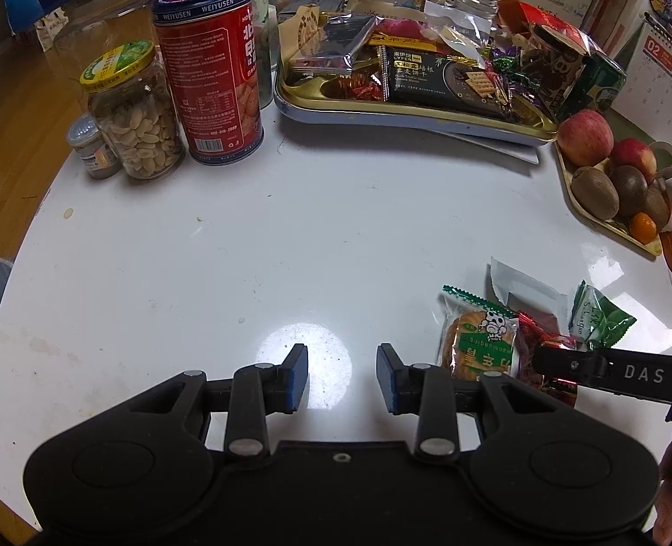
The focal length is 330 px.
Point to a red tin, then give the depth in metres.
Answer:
[207, 70], 0.185 metres

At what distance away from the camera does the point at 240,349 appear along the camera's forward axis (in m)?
0.204

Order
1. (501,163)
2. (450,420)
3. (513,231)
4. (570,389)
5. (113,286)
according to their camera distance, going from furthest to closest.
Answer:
(501,163)
(513,231)
(113,286)
(570,389)
(450,420)

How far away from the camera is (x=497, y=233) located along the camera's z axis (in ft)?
0.853

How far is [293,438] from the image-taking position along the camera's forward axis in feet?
0.595

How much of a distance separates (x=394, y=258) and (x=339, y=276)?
0.147 feet

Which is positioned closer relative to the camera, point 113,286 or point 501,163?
point 113,286

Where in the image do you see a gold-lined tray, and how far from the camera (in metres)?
(319,94), 0.245 metres

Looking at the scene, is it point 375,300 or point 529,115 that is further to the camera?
point 529,115

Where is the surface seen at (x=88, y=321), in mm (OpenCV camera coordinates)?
(-196, 38, 199)

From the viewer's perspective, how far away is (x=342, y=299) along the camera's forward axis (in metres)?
0.224

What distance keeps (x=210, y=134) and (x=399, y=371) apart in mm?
234

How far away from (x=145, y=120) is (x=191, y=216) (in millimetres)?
92

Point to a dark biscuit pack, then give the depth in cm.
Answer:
[445, 84], 24.1 cm

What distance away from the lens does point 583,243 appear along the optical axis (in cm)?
26.7

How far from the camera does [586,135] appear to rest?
0.858ft

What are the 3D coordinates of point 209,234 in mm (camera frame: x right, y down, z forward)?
(-99, -30, 240)

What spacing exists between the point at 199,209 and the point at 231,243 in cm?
4.7

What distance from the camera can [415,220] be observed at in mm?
258

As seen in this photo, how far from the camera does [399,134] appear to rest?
30.4 centimetres
